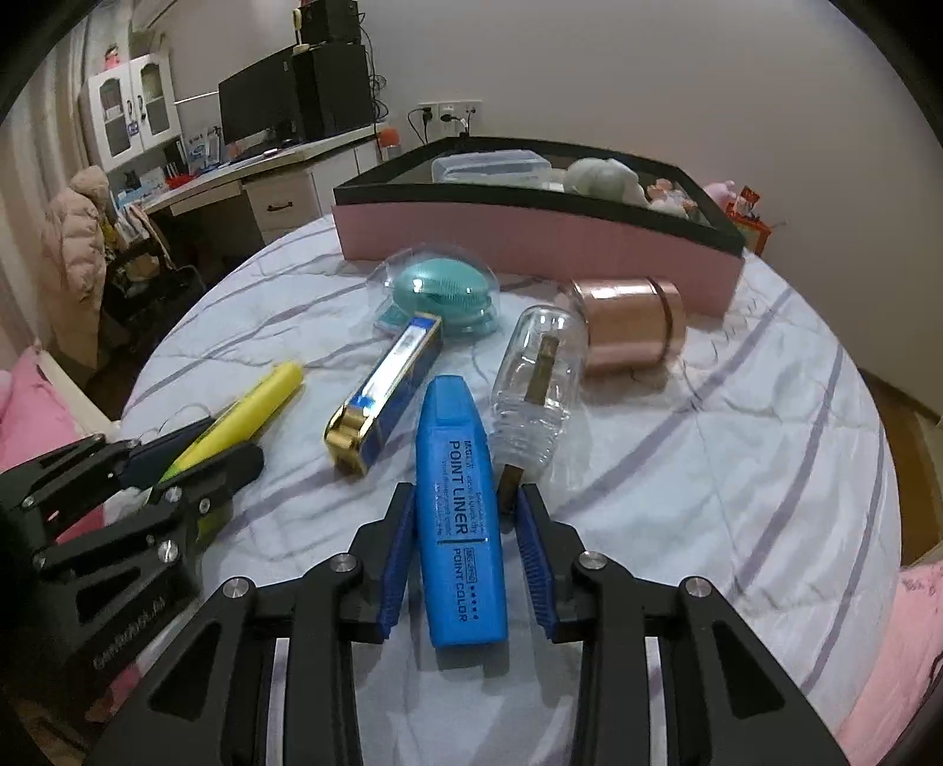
<question>Quick one: depth of the slim box, in mm?</question>
<answer>About 137mm from the camera.</answer>
<question>How wide is the marker from the gripper's point of view, in mm?</question>
<answer>Something like 24mm.</answer>
<question>Give the depth of the metal tin relative to the camera. Give it in mm.</question>
<answer>Somewhere near 135mm.</answer>
<question>Which is farther from the spot the photo was taken from, the marker or the domed case?</question>
<answer>The domed case is further away.</answer>
